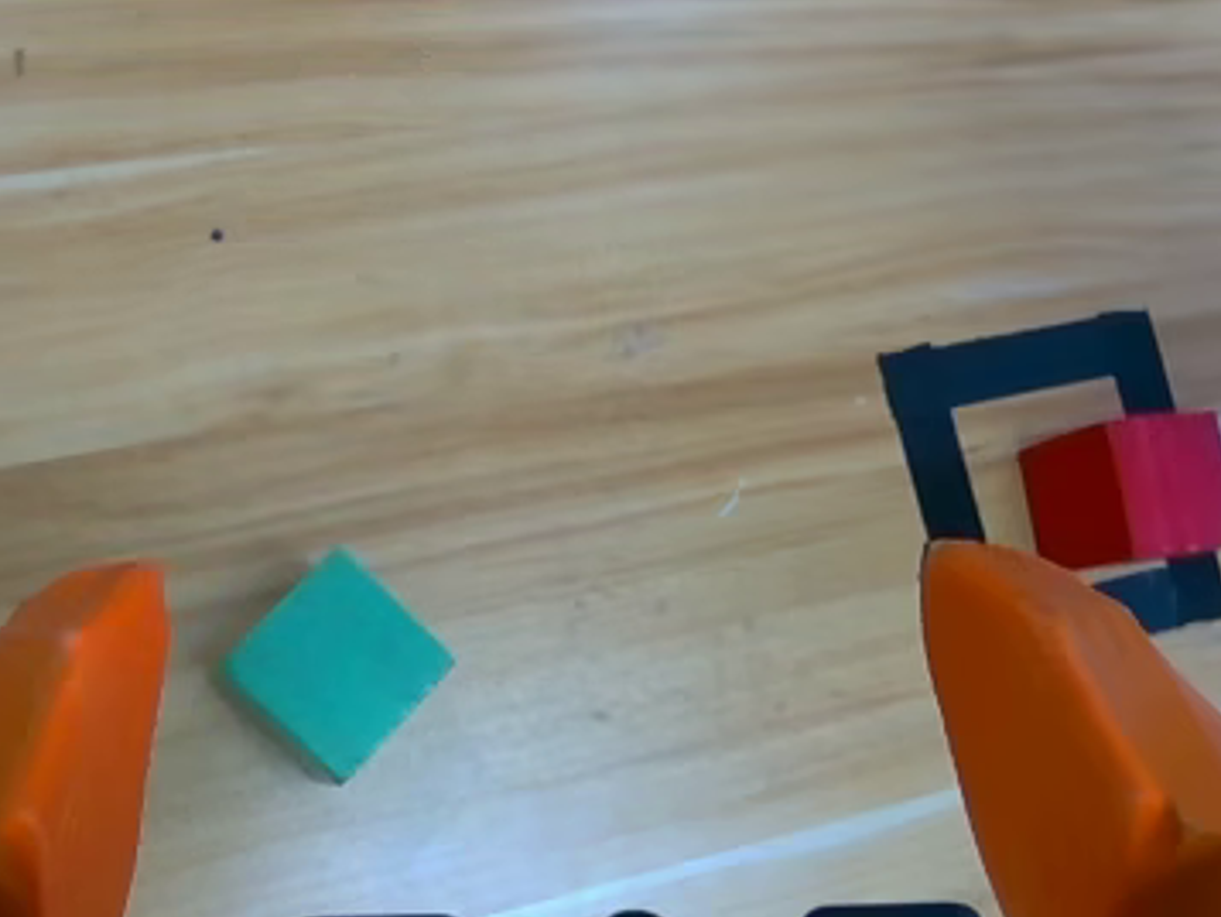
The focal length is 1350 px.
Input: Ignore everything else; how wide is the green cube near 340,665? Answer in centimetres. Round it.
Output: About 4 centimetres across.
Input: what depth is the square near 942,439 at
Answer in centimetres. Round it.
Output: 41 centimetres, roughly.
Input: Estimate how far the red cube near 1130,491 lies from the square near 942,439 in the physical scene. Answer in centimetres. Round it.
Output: approx 6 centimetres
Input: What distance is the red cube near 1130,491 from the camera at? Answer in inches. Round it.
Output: About 15 inches.
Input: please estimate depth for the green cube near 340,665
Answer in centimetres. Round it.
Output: Roughly 31 centimetres.
